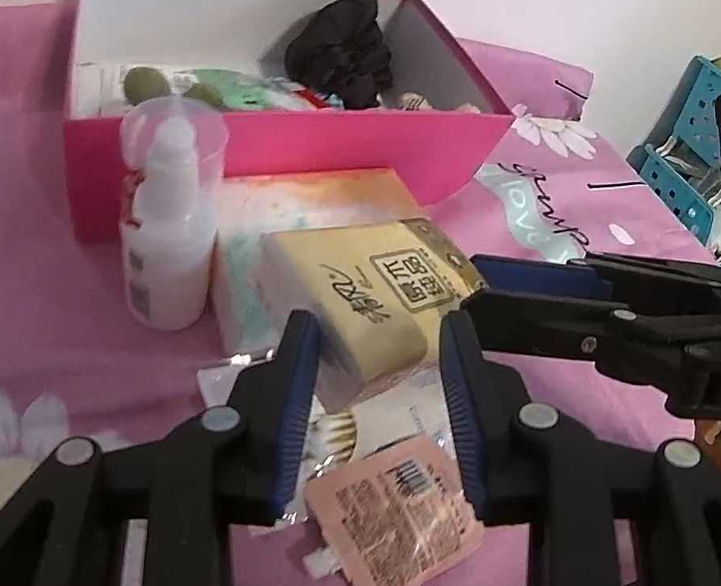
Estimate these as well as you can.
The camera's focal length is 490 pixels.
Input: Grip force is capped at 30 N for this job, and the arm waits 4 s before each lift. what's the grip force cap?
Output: 30 N
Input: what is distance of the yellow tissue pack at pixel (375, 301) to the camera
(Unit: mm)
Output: 112mm.
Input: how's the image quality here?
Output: Indoor light is adequate, but the image is a bit soft and grainy.
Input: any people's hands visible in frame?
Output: No, none visible.
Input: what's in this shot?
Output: Black gripper jaws are around a gold-topped tissue pack on a pink floral cloth, with an open pink box, a white bottle and a pink sachet nearby.
